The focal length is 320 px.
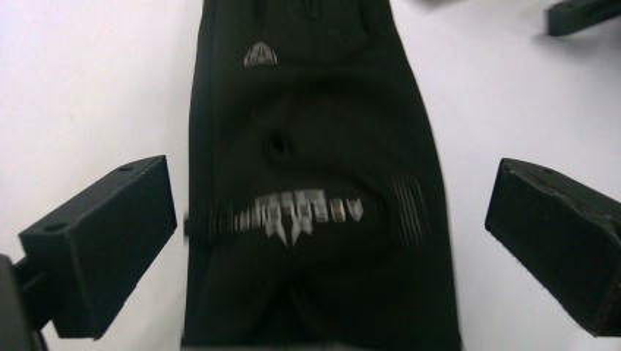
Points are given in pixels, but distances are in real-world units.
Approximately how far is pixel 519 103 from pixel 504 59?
0.03m

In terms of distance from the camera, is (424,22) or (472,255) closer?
(472,255)

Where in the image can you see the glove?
(315, 146)

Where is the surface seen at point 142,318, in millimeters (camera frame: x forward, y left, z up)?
(127, 67, -57)

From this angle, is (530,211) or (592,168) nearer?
(530,211)

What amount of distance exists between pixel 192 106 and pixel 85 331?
4.80 inches

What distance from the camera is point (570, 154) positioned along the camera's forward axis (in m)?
0.18

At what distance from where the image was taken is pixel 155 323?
12.6 cm

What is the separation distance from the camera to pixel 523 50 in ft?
0.68

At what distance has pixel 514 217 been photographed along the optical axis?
73 millimetres

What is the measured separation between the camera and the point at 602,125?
0.19 m

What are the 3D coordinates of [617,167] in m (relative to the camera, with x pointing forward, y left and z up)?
(0.178, -0.173, 0.005)

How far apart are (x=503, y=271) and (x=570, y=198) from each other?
10.4cm

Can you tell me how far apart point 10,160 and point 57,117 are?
2.7 centimetres

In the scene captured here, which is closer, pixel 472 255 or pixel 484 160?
pixel 472 255

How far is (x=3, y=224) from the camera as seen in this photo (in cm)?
13.5

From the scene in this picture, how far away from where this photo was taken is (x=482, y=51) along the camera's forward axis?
0.20 meters

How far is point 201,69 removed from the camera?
0.17m
